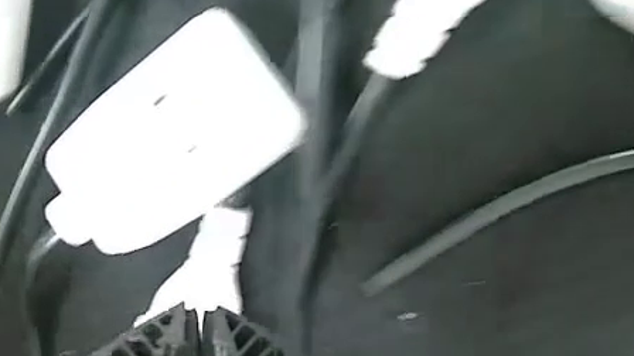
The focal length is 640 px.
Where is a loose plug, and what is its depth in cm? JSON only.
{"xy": [207, 271], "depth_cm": 15.6}
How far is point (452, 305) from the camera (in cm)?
15.9
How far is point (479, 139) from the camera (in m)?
0.143
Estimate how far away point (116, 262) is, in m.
0.158
